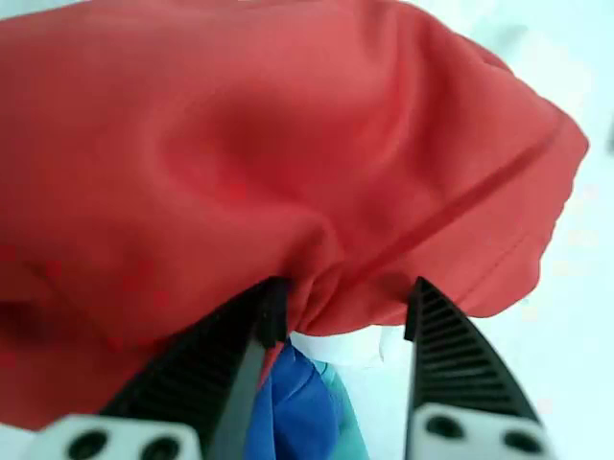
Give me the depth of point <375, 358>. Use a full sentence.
Point <375, 358> is at a depth of 19 centimeters.
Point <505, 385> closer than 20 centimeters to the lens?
Yes.
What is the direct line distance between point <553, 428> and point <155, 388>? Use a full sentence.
The estimated distance from point <155, 388> to point <553, 428> is 22 centimeters.
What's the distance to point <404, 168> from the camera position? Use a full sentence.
From the viewpoint of this photo, point <404, 168> is 15 centimeters away.
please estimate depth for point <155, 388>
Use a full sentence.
The camera is separated from point <155, 388> by 9 centimeters.
